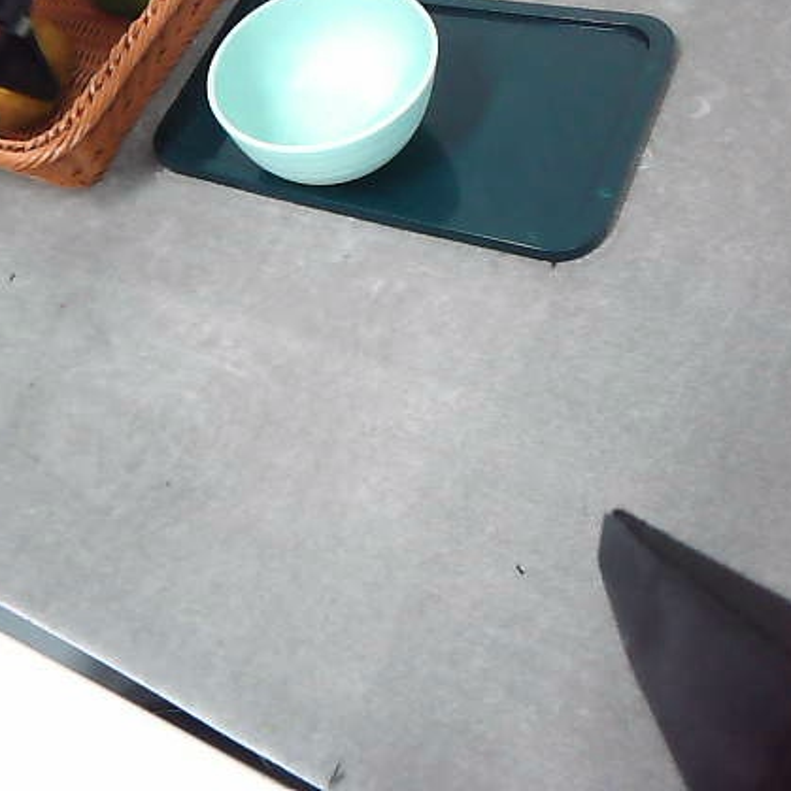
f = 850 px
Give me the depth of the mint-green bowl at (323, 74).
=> 492 millimetres
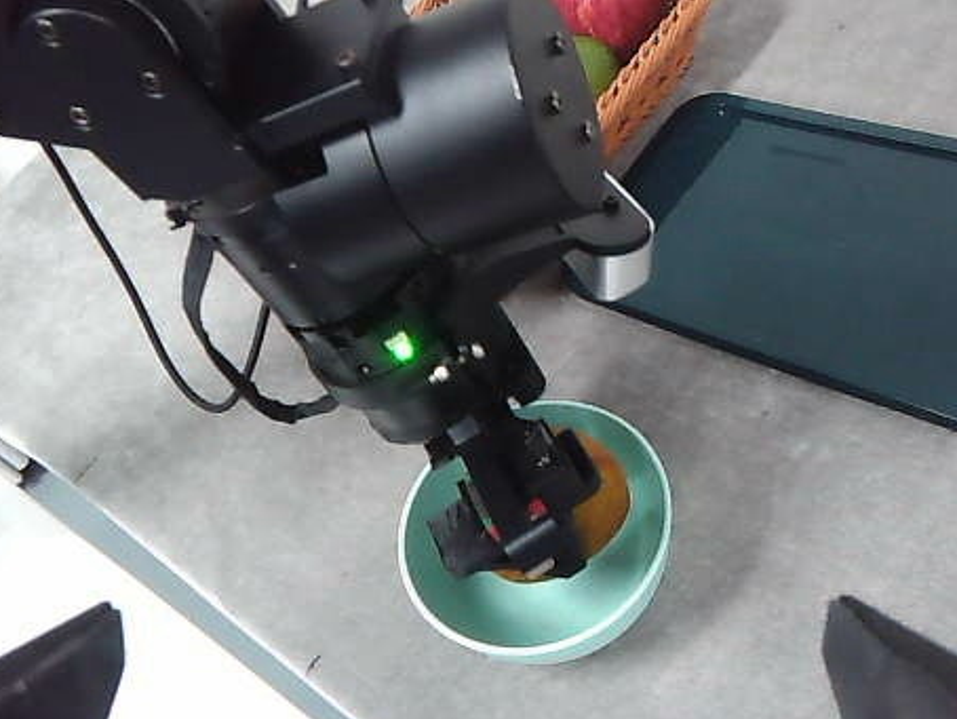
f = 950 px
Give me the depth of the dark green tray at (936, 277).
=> 462 millimetres
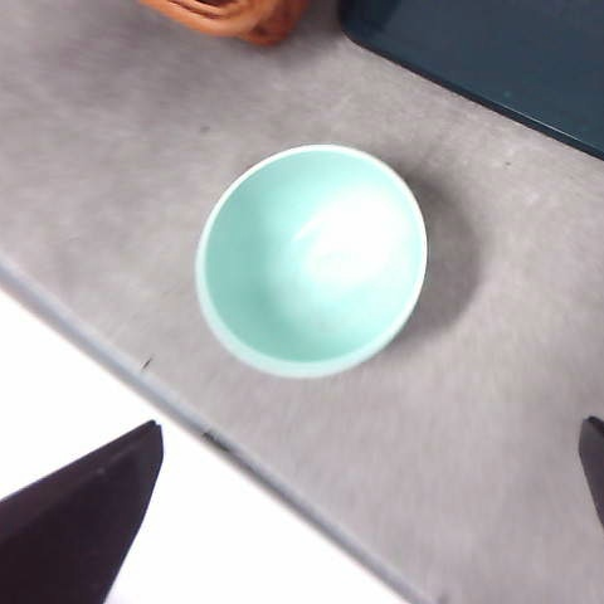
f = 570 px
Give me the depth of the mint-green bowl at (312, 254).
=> 333 millimetres
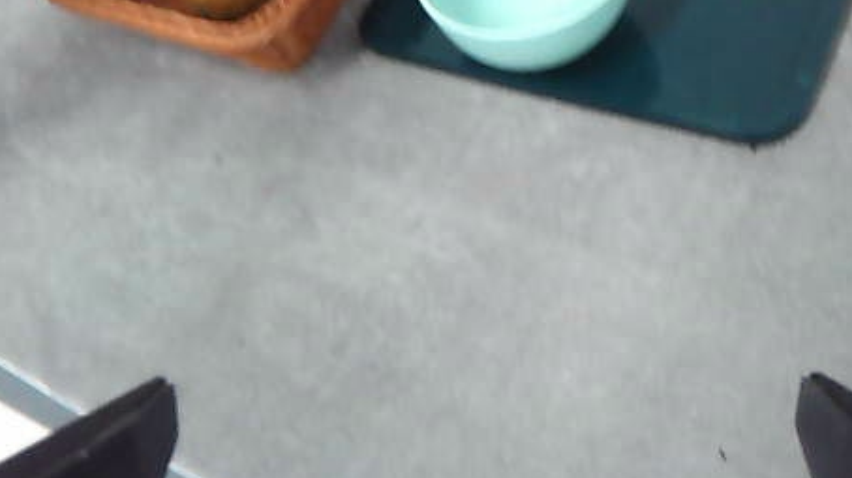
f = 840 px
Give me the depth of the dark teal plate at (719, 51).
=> 447 millimetres
